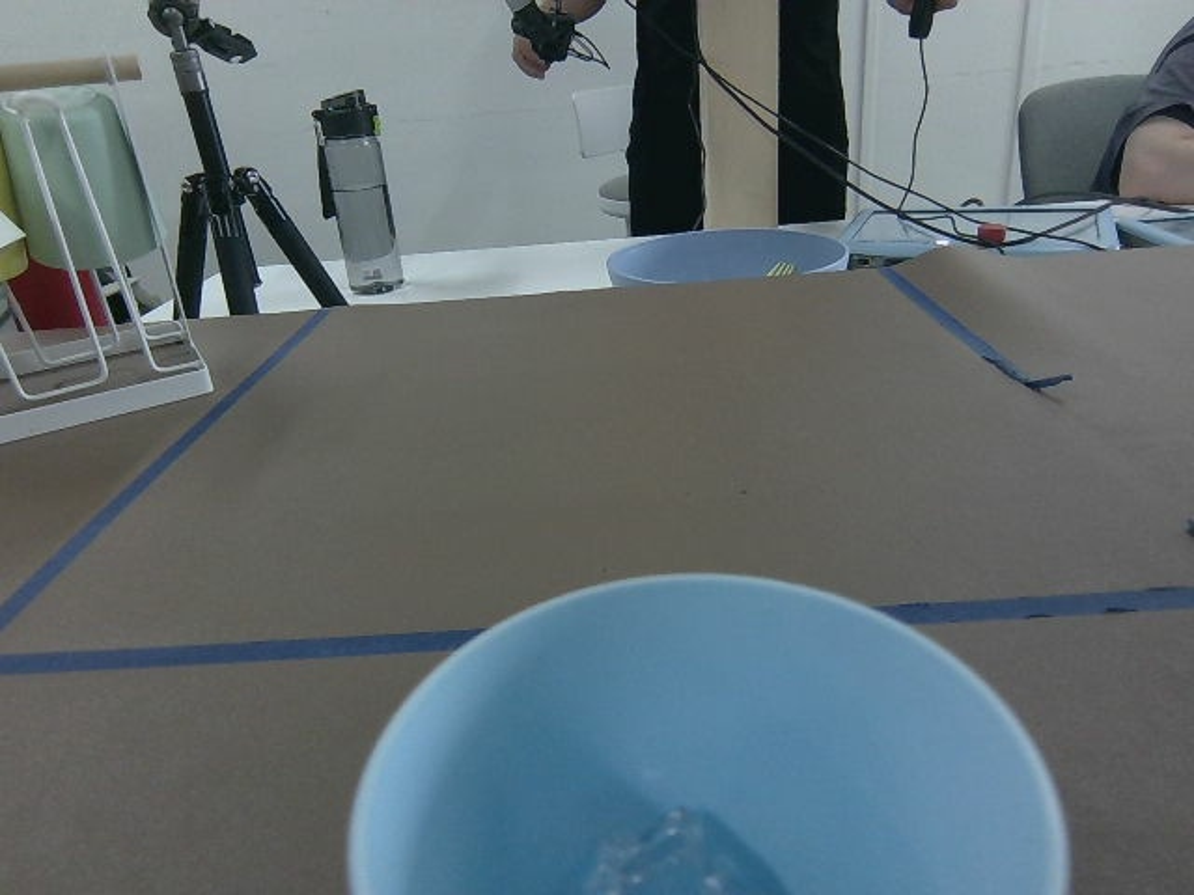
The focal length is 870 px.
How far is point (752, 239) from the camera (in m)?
0.798
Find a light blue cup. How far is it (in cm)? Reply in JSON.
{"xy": [709, 746], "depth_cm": 13.6}
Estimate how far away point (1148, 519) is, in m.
0.296
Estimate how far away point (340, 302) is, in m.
0.854
